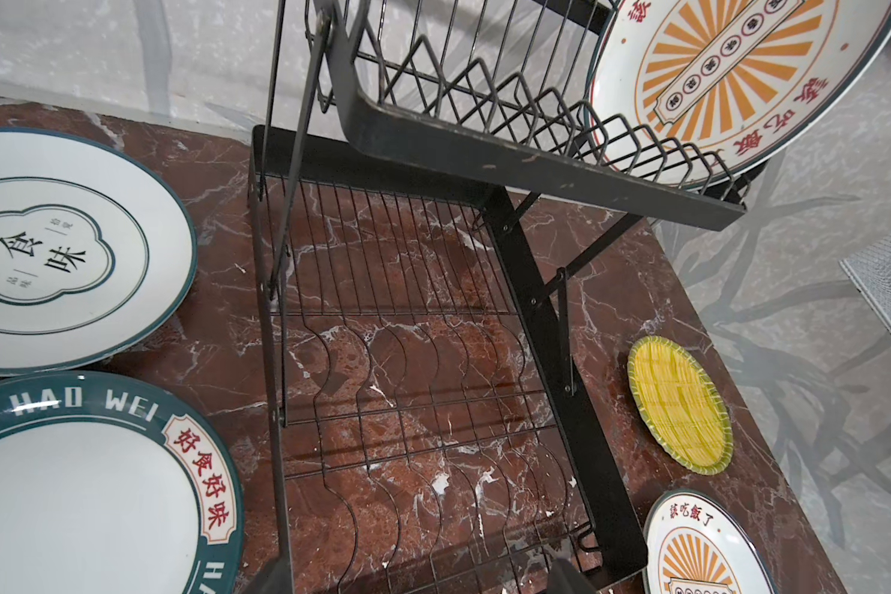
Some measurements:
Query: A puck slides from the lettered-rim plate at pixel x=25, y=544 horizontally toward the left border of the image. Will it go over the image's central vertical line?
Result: no
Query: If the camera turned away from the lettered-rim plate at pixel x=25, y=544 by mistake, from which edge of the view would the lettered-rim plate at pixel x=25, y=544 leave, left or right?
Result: left
